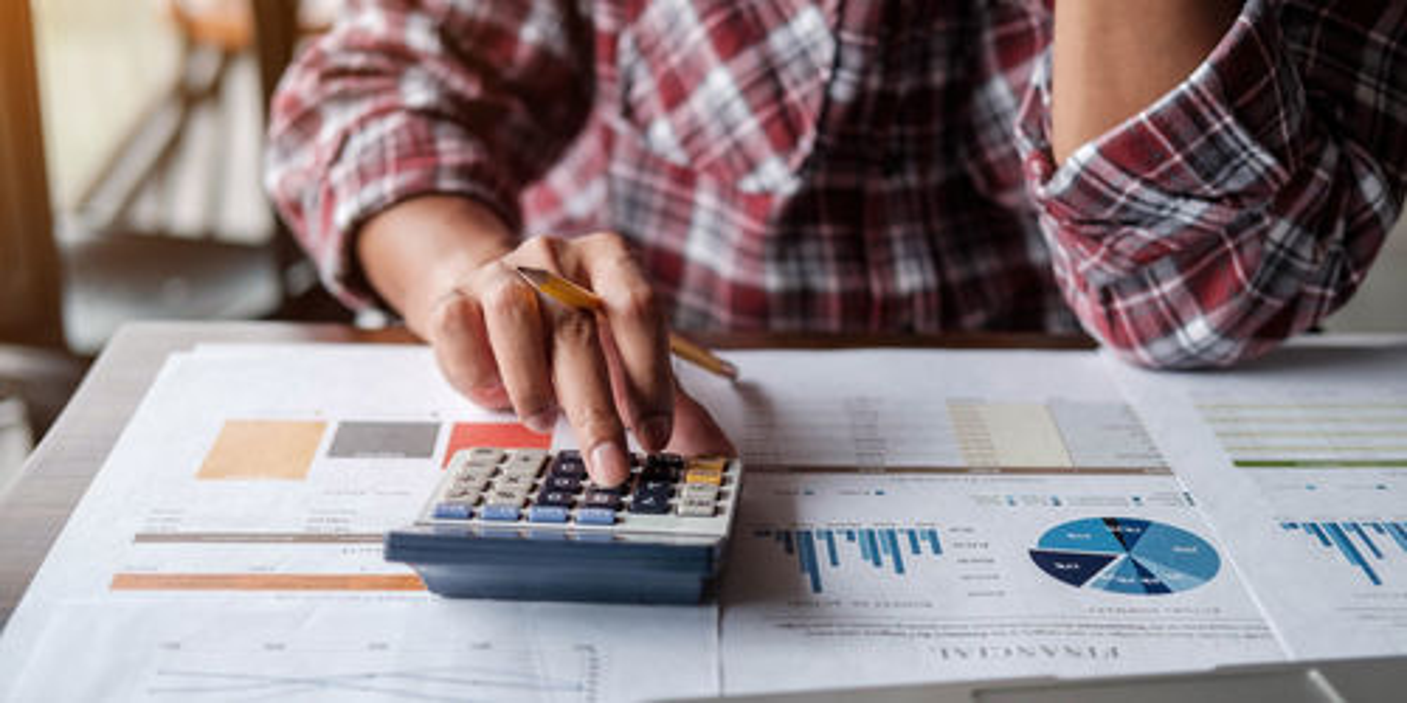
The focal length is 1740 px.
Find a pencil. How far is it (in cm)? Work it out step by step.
Position in the image: (597, 302)
Opposite edges: (519, 268), (735, 375)
Span in pixels = √((735 - 519)² + (375 - 268)²) = 241 px
Actual span ≈ 11.2 cm
Distance from the camera = focal length × actual span / span in pixels = 1740 × 11.2 / 241 = 80.9 cm
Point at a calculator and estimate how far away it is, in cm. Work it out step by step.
Position in the image: (572, 527)
Opposite edges: (386, 535), (733, 521)
Span in pixels = √((733 - 386)² + (535 - 521)²) = 347 px
Actual span ≈ 14.4 cm
Distance from the camera = focal length × actual span / span in pixels = 1740 × 14.4 / 347 = 72.2 cm
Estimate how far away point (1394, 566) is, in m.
0.762
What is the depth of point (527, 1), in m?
1.157
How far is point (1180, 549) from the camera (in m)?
0.769
